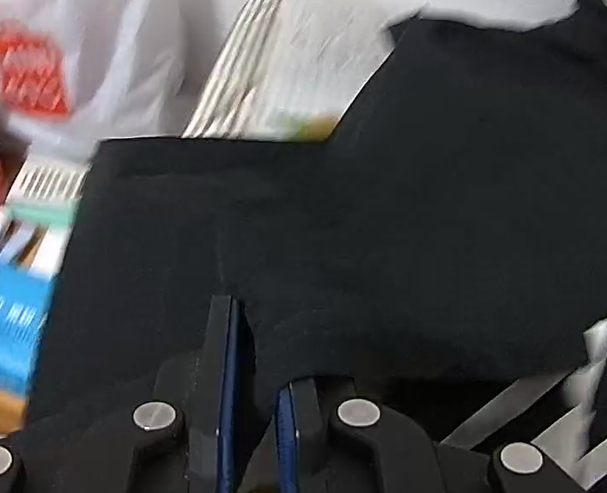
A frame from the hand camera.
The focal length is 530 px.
1. distance from camera to pixel 264,228? (Unit: cm)
19.4 cm.
2. Work out which of pixel 70,122 and pixel 580,417 is closer to the camera.
Pixel 580,417.
3. What depth does the camera see pixel 86,88 at? (Unit: cm)
44.8 cm.
4. Which is the more distant of pixel 352,54 and pixel 234,177?
Pixel 352,54.
